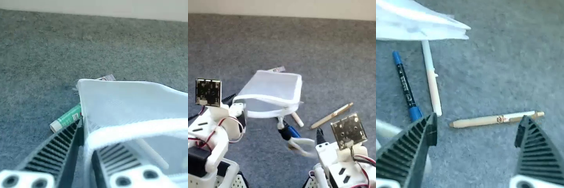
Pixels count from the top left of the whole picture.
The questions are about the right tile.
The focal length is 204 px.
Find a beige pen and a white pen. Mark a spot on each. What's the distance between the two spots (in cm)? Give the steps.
Beige pen: at (497, 118), depth ≈ 29.7 cm
White pen: at (430, 79), depth ≈ 30.8 cm
Difference in the image plane ≈ 11.4 cm
Depth difference = 30.8 − 29.7 = 1.1 cm
Total distance = √(difference in the image plane² + depth difference²) = √(11.4² + 1.1²) = 11.5 cm
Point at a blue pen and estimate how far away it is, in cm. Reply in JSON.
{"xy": [404, 86], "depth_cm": 30.0}
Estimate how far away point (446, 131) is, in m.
0.288
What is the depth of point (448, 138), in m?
0.285
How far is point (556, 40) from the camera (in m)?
0.382
